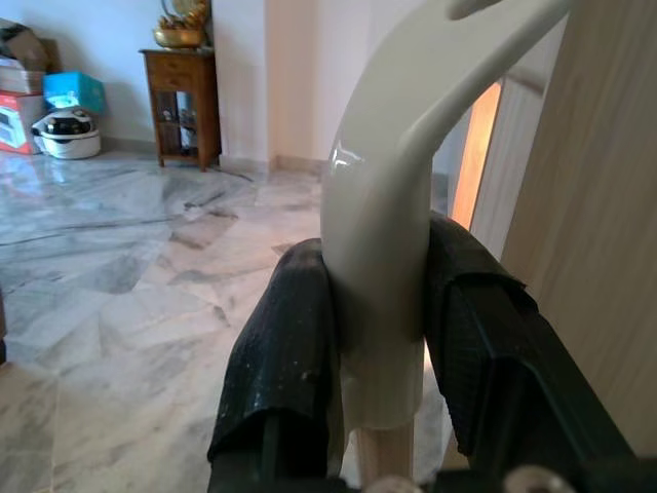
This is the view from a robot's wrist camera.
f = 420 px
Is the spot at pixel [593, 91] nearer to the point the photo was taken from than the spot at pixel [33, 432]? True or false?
true

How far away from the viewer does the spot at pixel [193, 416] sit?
The z-distance from the camera to the spot at pixel [193, 416] is 94.9 cm.

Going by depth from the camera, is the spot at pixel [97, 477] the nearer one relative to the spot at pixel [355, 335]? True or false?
false

